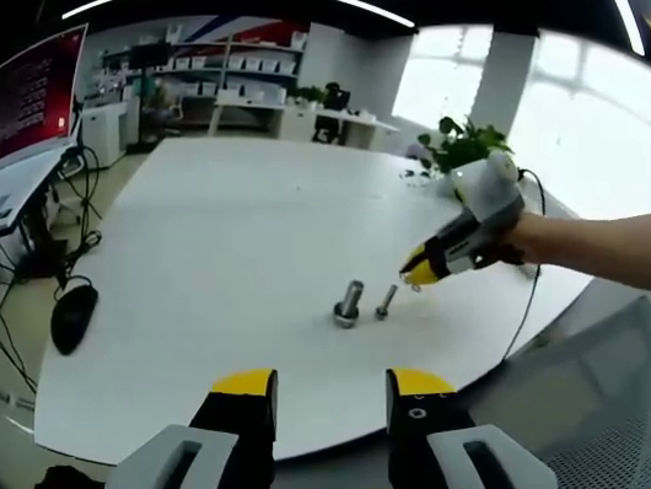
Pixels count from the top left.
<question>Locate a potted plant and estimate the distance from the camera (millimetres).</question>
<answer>[471, 146], 857 millimetres</answer>
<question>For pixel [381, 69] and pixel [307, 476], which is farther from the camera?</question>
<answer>pixel [381, 69]</answer>
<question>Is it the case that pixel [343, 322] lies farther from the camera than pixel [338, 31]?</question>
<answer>no</answer>
